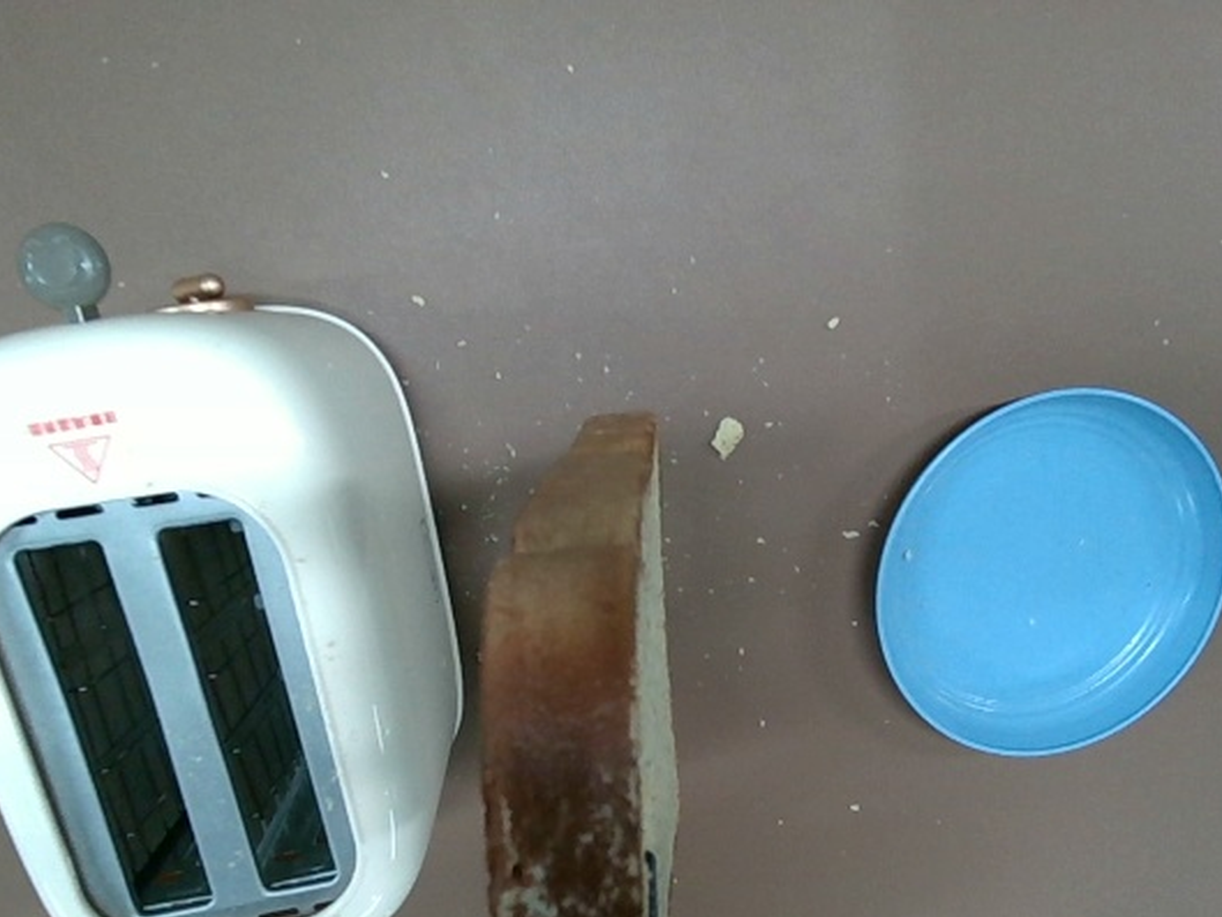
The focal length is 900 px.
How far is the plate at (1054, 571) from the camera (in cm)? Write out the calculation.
True span ≈ 19.8 cm
Edge pixels: (917, 709), (1192, 435)
Apparent span = √((1192 - 917)² + (709 - 435)²) = 388 px
Depth = focal length × true span / apparent span = 900 × 19.8 / 388 = 45.9 cm
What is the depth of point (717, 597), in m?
0.47
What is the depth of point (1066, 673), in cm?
50.0
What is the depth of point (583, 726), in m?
0.10
